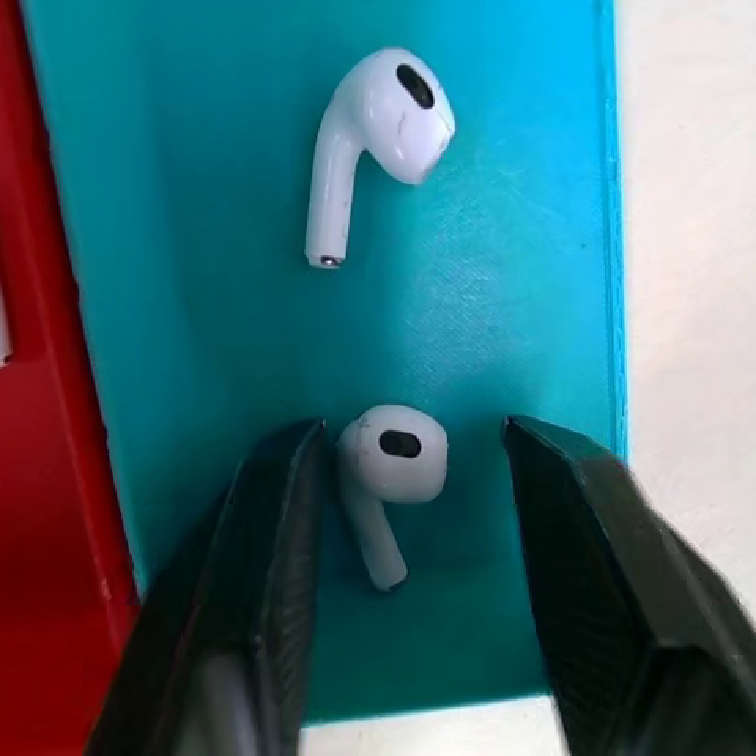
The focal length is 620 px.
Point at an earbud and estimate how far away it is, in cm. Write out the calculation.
Location: (388, 473)
Opposite edges: (392, 405), (392, 589)
Size in pixels = 589 - 405 = 184 px
Physical size ≈ 2.9 cm
Depth = focal length · physical size / size in pixels = 620 · 2.9 / 184 = 9.8 cm
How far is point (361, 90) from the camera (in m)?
0.080
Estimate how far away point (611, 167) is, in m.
0.096
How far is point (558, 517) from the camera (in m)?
0.074
